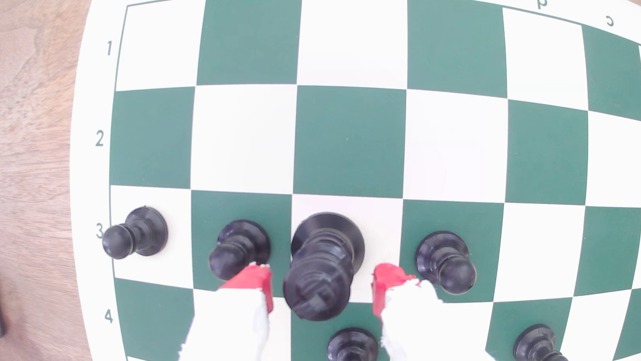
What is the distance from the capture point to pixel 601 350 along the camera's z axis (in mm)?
144

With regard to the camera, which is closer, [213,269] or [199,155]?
[213,269]

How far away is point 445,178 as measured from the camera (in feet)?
0.477

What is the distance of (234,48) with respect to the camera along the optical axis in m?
0.148

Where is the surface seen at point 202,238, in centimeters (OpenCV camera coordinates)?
(-4.3, 2.1, 15.3)

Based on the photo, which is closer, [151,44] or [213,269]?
[213,269]

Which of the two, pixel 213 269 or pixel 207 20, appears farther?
pixel 207 20

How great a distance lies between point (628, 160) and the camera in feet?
0.455

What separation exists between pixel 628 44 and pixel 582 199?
0.253 ft

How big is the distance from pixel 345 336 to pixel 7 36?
0.227m

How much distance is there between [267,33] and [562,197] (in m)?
0.125

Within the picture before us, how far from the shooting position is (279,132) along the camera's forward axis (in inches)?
5.84

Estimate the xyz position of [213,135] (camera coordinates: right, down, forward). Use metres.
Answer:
(-0.038, -0.016, 0.150)

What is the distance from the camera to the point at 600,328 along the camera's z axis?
0.143 m

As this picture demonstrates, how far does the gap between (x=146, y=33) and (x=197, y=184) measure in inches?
2.54

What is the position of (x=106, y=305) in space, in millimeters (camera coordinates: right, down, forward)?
(-92, 53, 158)

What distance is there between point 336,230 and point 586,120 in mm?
106

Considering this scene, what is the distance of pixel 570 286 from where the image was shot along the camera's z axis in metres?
0.144

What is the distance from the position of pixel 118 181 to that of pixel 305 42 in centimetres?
8.9

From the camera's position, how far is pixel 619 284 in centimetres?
14.2

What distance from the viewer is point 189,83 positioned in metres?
0.150
